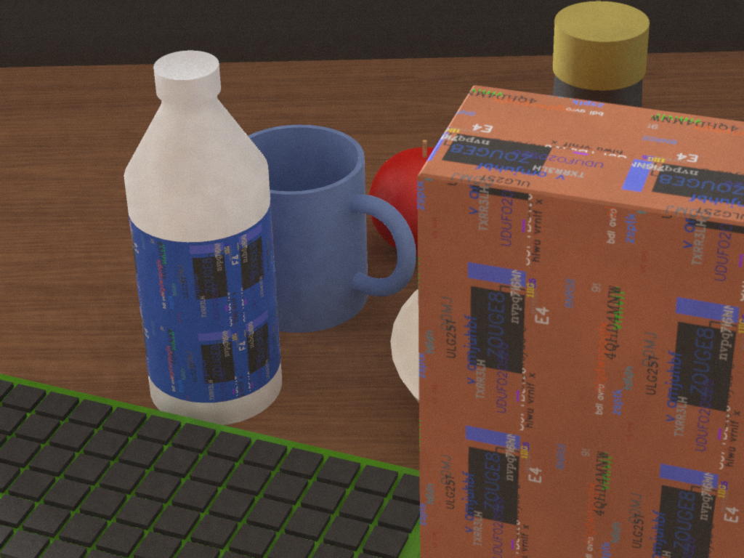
Is it the case that the mug seen at (x=325, y=227) is closer to the camera than the point at (x=559, y=388)?
no
The point at (x=498, y=224) and the bottle seen at (x=203, y=251): which is further from the camera?
It would be the bottle seen at (x=203, y=251).
Find the depth of the point at (x=121, y=206).
Around 1.022 metres.
Please report the distance between the lens and the point at (x=120, y=216).
Somewhere near 1.012 metres.
Between the mug seen at (x=325, y=227) and the point at (x=121, y=206), how far is it?
Straight line: 0.196 metres.
Estimate the camera's range to the point at (x=405, y=407).
It's roughly 0.852 metres from the lens.
